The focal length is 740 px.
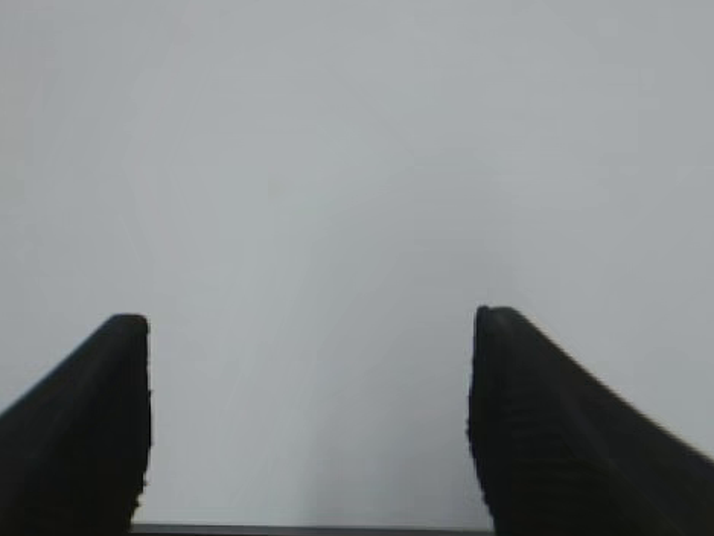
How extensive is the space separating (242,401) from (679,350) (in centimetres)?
21.1

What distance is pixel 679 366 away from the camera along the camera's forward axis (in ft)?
1.215

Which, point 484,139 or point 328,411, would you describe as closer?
point 328,411

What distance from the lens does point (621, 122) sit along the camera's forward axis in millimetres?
449

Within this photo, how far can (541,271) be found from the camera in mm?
397

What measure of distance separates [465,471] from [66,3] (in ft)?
1.353

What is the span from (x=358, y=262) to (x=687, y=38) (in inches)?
10.62

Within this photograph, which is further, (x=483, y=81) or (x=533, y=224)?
(x=483, y=81)

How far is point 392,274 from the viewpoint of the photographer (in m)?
0.397

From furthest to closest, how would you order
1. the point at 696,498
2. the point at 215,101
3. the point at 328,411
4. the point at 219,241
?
the point at 215,101, the point at 219,241, the point at 328,411, the point at 696,498

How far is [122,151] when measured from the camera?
44.2 centimetres

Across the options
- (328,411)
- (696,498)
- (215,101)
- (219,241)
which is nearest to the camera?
(696,498)

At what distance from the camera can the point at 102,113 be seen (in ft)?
1.501

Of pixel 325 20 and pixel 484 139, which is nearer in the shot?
pixel 484 139

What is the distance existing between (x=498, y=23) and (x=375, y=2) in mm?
86

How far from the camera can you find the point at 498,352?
0.106 meters

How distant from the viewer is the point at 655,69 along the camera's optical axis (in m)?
0.472

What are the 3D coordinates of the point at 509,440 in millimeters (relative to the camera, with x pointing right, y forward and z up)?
(20, 104, -23)

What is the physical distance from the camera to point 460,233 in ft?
1.343

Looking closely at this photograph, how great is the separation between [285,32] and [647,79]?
233 millimetres

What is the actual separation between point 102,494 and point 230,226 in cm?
32.2

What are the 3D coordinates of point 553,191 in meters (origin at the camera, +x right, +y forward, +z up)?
(0.110, 0.424, 0.043)

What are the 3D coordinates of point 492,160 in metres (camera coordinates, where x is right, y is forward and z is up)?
(0.079, 0.435, 0.063)
